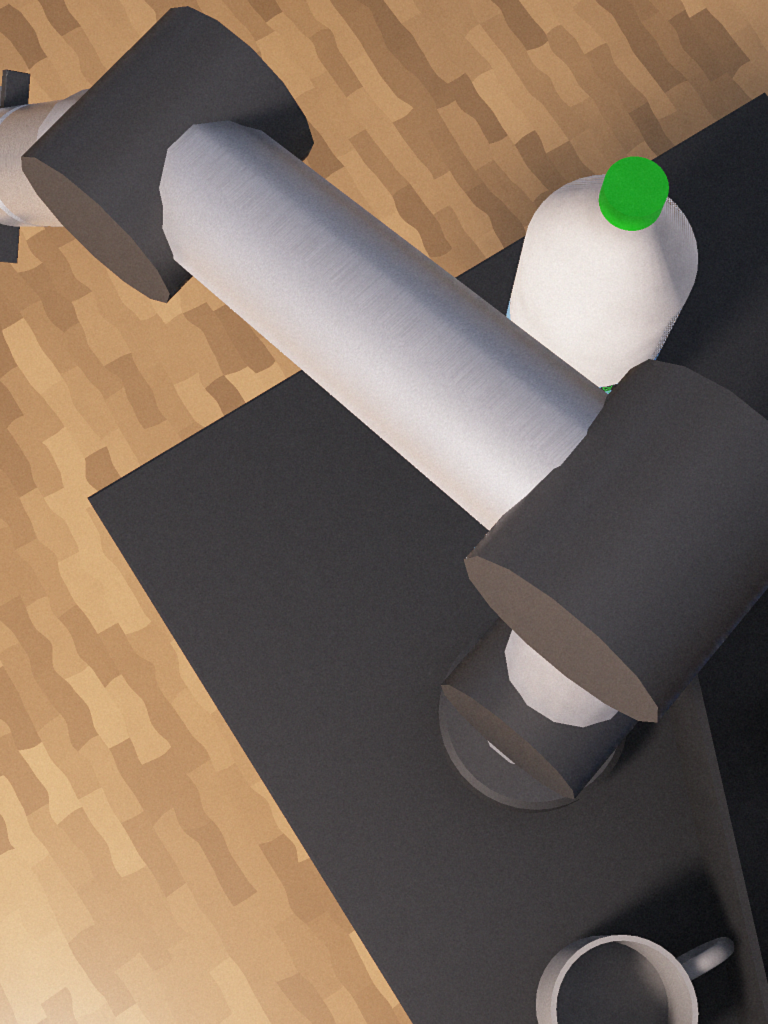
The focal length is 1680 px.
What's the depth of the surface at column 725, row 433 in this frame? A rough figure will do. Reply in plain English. The surface at column 725, row 433 sits about 55 cm away.
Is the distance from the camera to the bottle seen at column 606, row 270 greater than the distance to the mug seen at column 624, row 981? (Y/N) N
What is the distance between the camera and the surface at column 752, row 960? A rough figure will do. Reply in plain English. Roughly 91 cm.
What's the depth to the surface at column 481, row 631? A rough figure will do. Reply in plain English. I'd estimate 103 cm.
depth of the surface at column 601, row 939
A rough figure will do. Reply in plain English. About 91 cm.
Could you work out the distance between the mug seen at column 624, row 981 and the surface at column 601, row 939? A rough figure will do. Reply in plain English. Straight line: 8 cm.
